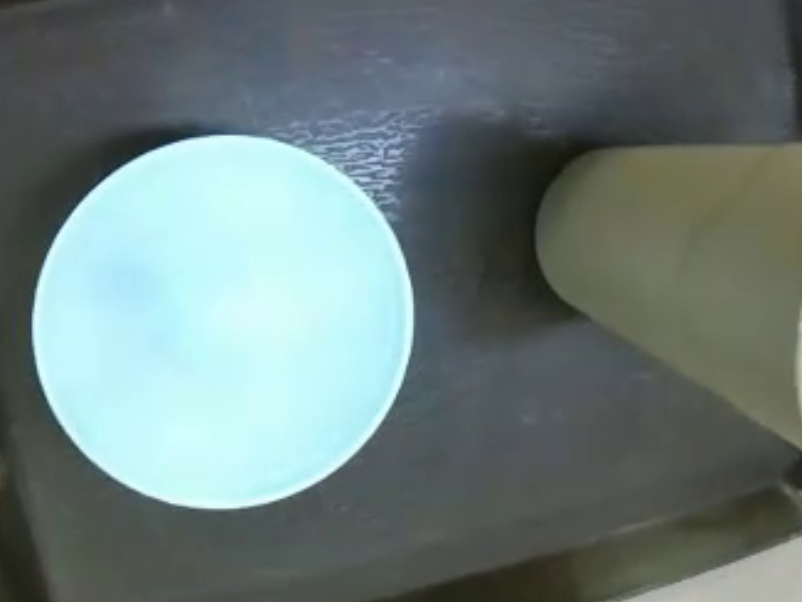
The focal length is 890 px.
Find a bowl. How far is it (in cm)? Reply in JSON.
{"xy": [225, 318], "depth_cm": 26.9}
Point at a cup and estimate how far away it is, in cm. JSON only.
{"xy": [786, 310], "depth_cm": 18.4}
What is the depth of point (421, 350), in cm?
33.8
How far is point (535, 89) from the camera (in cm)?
32.0
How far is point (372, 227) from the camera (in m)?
0.26
